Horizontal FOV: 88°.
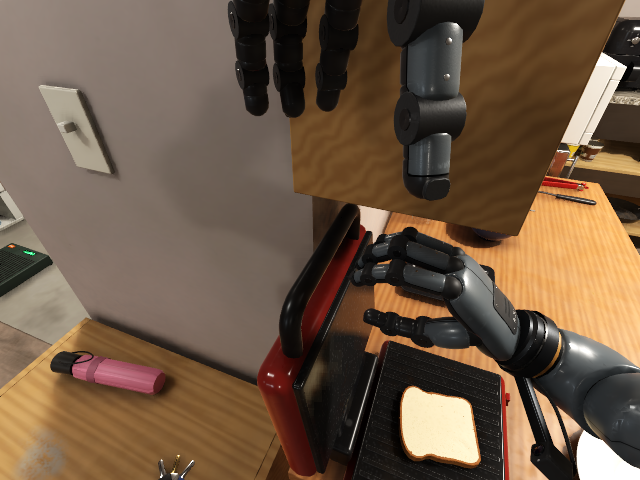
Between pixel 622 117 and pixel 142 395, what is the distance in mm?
3028

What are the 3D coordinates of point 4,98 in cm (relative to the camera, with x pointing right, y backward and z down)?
(-46.3, -48.5, -20.8)

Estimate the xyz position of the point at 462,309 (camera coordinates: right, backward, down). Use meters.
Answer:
(0.118, -0.274, 0.058)

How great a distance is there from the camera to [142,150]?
0.441m

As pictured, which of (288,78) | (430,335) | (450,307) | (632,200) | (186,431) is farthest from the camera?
(632,200)

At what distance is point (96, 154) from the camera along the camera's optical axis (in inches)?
18.44

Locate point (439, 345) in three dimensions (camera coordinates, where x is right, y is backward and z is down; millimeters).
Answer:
(112, -309, 99)

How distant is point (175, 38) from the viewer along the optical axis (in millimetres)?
331

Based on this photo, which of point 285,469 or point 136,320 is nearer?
point 285,469

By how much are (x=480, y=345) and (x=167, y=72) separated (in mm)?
419

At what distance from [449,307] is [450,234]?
79.8 centimetres

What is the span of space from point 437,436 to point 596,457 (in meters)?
0.263

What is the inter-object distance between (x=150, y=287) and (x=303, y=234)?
408mm

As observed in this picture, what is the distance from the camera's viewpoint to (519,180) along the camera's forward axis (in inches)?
9.48

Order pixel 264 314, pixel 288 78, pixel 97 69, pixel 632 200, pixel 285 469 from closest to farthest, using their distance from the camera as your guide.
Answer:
pixel 288 78
pixel 97 69
pixel 264 314
pixel 285 469
pixel 632 200

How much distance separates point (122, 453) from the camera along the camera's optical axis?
0.600 metres

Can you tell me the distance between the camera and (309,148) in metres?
0.290

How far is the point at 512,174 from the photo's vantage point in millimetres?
240

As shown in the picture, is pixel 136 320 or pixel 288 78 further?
pixel 136 320

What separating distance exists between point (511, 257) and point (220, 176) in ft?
2.797

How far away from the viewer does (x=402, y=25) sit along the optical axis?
0.355 ft

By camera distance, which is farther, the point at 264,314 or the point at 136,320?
the point at 136,320

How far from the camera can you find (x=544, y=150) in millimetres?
224
